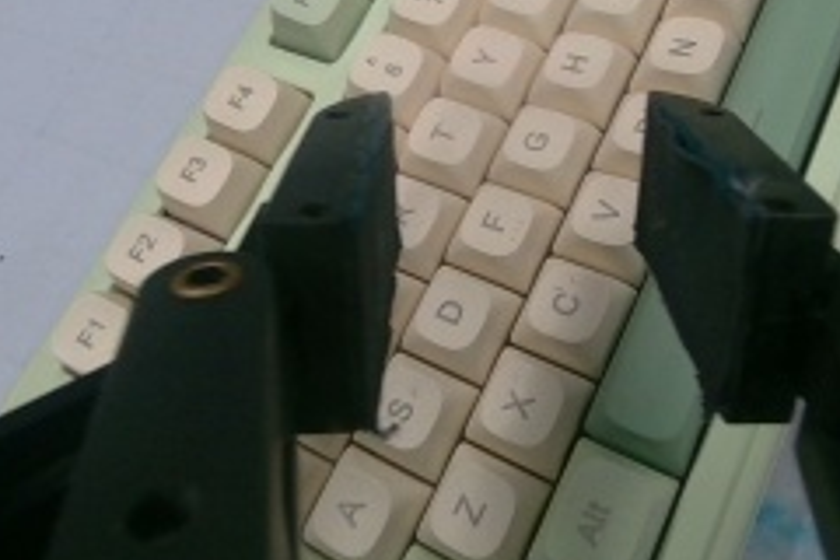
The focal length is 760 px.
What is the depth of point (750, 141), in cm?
9.2
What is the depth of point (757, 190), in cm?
8.0
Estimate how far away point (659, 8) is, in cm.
16.0
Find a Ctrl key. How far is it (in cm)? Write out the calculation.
Position in the image: (596, 544)
Edges: (549, 506), (652, 549)
Size in the image = √((652 − 549)² + (549 − 506)²) = 112 px
Real size ≈ 1.7 cm
Depth = focal length × real size ÷ size in the image = 760 × 1.7 ÷ 112 = 11.5 cm
